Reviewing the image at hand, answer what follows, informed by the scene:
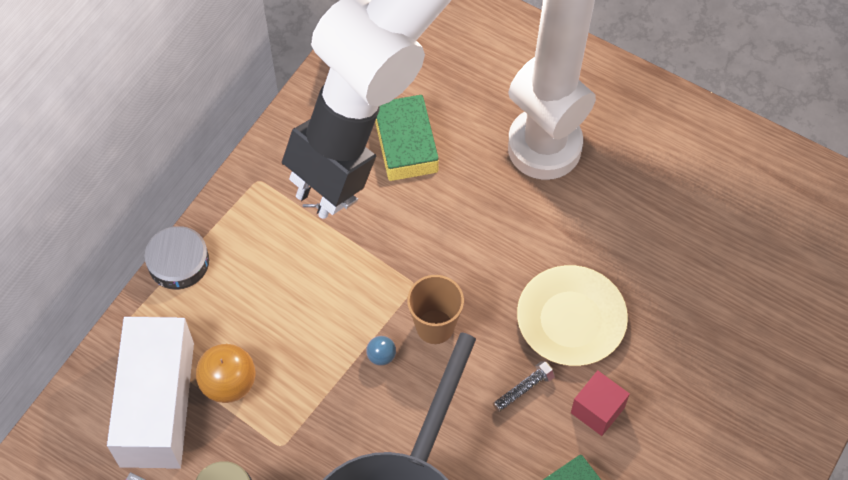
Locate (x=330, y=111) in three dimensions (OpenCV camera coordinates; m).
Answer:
(-0.100, -0.137, 1.500)

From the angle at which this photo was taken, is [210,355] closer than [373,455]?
No

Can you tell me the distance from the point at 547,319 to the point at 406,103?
0.38 meters

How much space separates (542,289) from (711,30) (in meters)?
1.57

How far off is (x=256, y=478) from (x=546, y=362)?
16.06 inches

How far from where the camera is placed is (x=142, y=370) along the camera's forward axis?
1.79m

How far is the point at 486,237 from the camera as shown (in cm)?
197.3

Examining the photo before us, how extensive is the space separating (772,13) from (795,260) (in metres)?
1.51

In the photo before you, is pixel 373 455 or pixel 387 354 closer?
pixel 373 455

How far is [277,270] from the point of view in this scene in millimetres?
1949

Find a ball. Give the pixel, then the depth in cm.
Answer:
[381, 350], 185.1 cm

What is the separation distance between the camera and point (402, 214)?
78.37 inches

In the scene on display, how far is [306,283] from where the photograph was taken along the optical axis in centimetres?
193.9

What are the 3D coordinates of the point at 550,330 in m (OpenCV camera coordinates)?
(0.171, 0.123, 1.902)

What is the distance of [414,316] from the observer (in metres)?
1.82

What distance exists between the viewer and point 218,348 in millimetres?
1823

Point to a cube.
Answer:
(599, 403)

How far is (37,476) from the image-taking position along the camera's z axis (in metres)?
1.81

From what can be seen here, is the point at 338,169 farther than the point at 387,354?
No
